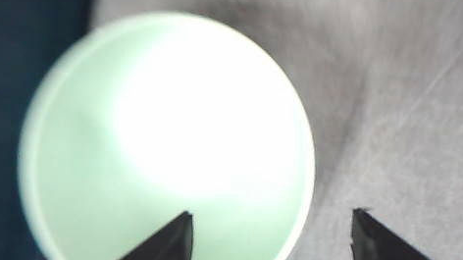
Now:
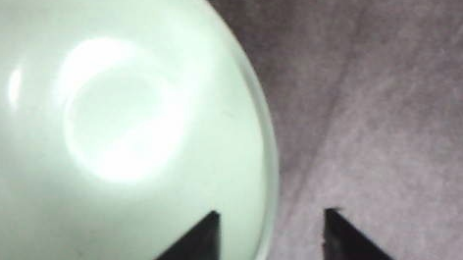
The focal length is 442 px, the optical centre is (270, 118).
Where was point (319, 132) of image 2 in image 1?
[336, 155]
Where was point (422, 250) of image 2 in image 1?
[412, 243]
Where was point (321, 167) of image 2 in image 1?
[338, 180]
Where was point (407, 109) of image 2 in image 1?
[397, 138]
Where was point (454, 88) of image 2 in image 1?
[429, 124]
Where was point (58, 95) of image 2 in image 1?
[153, 129]
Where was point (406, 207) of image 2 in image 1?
[400, 209]
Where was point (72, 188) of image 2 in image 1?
[156, 197]
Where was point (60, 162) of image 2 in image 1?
[149, 177]
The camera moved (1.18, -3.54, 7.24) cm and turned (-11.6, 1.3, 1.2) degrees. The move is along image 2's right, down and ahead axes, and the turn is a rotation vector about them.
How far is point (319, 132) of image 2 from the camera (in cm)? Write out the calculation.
In image 1: (336, 155)
Lens distortion: small
Without the rotation = (336, 155) rotated by (11.6, -1.3, -1.2) degrees = (326, 64)
Disparity in y = 64 - 132 = -68 px
Pixels from centre = 64 - 118 = -54 px
Depth = (focal length · move down - pixels from centre · move ahead) / disparity = (442 · (-3.54) - (-54) · 7.24) / (-68) = (-1564.68 - (-390.96)) / (-68) = -1173.72 / (-68) = 17.3 cm
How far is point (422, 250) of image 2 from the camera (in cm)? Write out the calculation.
In image 1: (412, 243)
Lens distortion: small
Without the rotation = (412, 243) rotated by (11.6, -1.3, -1.2) degrees = (398, 147)
Disparity in y = 147 - 250 = -103 px
Pixels from centre = 147 - 118 = 29 px
Depth = (focal length · move down - pixels from centre · move ahead) / disparity = (442 · (-3.54) - 29 · 7.24) / (-103) = (-1564.68 - 209.96) / (-103) = -1774.64 / (-103) = 17.2 cm
